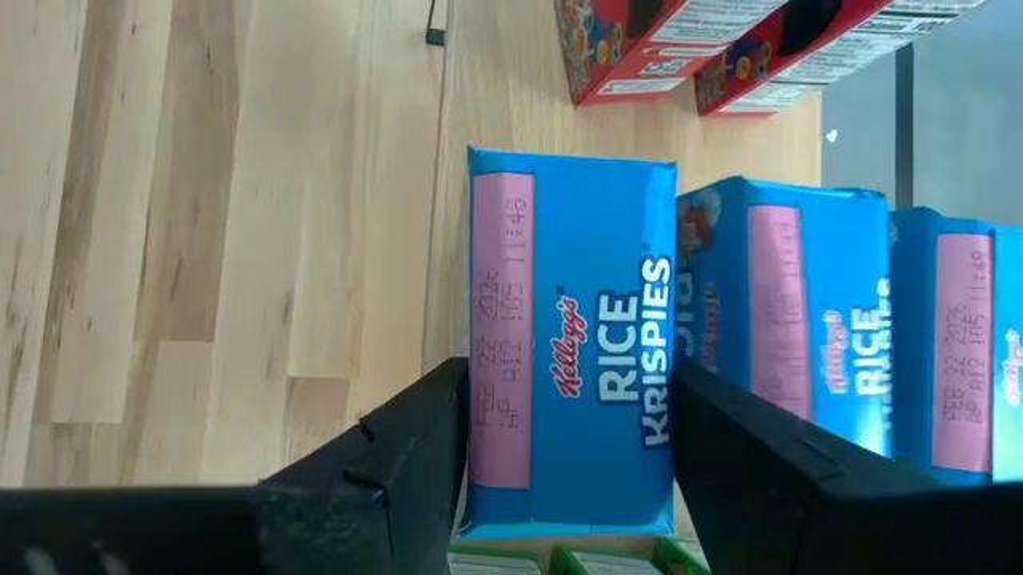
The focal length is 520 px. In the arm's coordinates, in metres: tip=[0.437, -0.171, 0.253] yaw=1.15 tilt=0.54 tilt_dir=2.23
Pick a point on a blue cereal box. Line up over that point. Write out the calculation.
Blue cereal box: pixel (571, 345)
Where the gripper would land: (572, 375)
Offset right in the picture ≈ -0.006 m
Offset up in the picture ≈ 0.006 m
Picture right, in the arm's axes = (cos(yaw), sin(yaw)) = (cos(1.15), sin(1.15)) = (0.408, 0.913)
Picture up, in the arm's axes = (-sin(yaw), cos(yaw)) = (-0.913, 0.408)
Move = offset right × picture right + offset up × picture up = -0.006 × (0.408, 0.913) + 0.006 × (-0.913, 0.408) = (-0.008, -0.003) m
Target = tip + move = (0.437, -0.171) + (-0.008, -0.003) = (0.429, -0.174) m
Length of the move = √((-0.008)² + (-0.003)²) = 0.009 m
Lined up already (within 0.02 m)? 0.009 < 0.02, so yes
